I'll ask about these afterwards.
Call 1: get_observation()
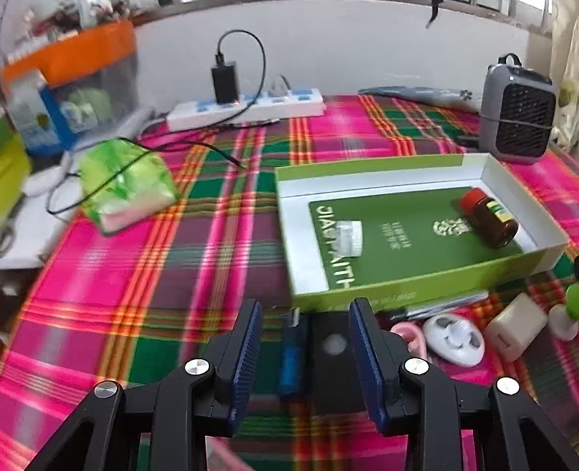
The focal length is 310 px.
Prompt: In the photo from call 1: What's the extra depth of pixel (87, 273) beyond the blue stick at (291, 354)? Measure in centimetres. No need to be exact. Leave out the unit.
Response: 8

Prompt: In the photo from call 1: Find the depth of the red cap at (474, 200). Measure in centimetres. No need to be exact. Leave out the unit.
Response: 24

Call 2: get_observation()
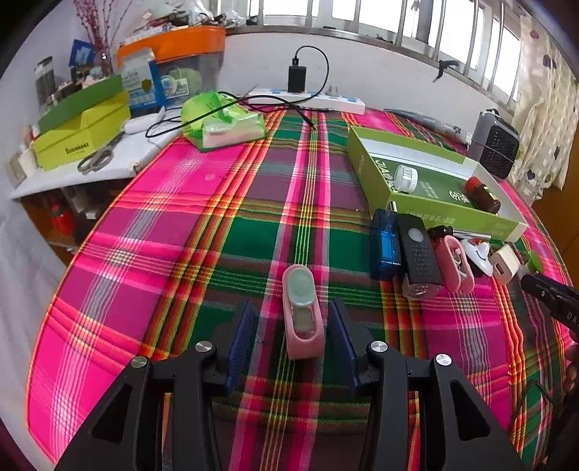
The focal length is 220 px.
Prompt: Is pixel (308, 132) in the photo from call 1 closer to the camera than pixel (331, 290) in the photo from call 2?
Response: No.

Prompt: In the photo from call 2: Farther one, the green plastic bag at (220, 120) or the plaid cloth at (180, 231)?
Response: green plastic bag

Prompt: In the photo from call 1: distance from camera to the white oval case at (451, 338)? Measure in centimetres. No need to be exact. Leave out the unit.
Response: 16

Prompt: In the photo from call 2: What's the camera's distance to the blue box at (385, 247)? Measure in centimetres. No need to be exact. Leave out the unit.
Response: 14

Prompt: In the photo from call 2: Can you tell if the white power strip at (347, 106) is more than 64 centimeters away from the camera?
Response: No.

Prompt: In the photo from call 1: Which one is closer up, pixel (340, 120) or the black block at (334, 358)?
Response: black block at (334, 358)

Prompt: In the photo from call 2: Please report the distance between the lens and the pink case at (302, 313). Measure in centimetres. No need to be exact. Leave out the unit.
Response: 11

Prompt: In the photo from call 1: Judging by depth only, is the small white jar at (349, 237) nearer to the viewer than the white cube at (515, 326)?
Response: No.

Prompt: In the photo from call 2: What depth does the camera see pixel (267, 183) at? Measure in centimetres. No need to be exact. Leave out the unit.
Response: 21

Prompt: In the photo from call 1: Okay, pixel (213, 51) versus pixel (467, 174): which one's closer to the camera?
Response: pixel (467, 174)

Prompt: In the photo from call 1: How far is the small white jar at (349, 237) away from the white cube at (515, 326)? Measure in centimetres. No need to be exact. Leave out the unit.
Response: 14

